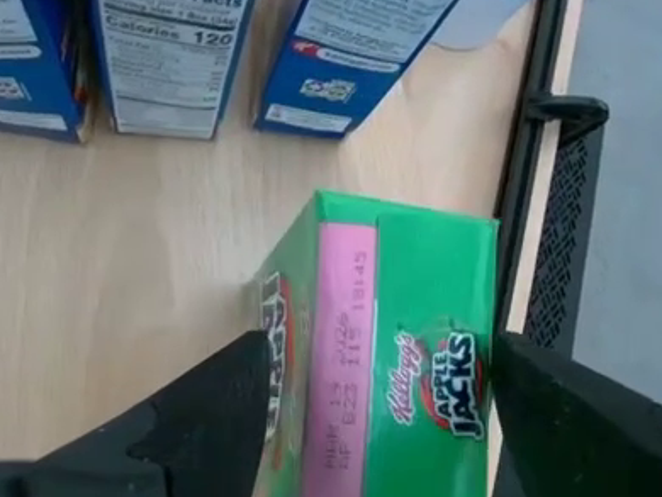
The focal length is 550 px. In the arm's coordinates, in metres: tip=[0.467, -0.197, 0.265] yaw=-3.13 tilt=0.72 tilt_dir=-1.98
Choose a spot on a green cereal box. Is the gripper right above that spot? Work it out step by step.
Green cereal box: at (379, 379)
Going straight down, the gripper lands at: (382, 355)
Offset right in the picture ≈ -0.006 m
Offset up in the picture ≈ -0.006 m
Picture right, in the arm's axes = (cos(yaw), sin(yaw)) = (cos(-3.13), sin(-3.13)) = (-1.000, -0.012)
Picture up, in the arm's axes = (-sin(yaw), cos(yaw)) = (0.012, -1.000)
Move = offset right * picture right + offset up * picture up = -0.006 * (-1.000, -0.012) + (-0.006) * (0.012, -1.000) = (0.006, 0.006) m
Goal = tip + move = (0.467, -0.197) + (0.006, 0.006) = (0.473, -0.191) m
Distance to move = sqrt(0.006^2 + 0.006^2) = 0.008 m
Lined up (within 0.02 m)? 0.008 < 0.02, so yes
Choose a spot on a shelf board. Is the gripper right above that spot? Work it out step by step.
Shelf board: at (38, 294)
Going straight down, the gripper lands at: (382, 355)
Offset right in the picture ≈ -0.082 m
Offset up in the picture ≈ 0.031 m
Picture right, in the arm's axes = (cos(yaw), sin(yaw)) = (cos(-3.13), sin(-3.13)) = (-1.000, -0.012)
Picture up, in the arm's axes = (-sin(yaw), cos(yaw)) = (0.012, -1.000)
Move = offset right * picture right + offset up * picture up = -0.082 * (-1.000, -0.012) + 0.031 * (0.012, -1.000) = (0.082, -0.030) m
Goal = tip + move = (0.467, -0.197) + (0.082, -0.030) = (0.549, -0.227) m
Distance to move = sqrt(0.082^2 + (-0.030)^2) = 0.087 m
Lined up (within 0.02 m)? 0.087 >= 0.02, so no
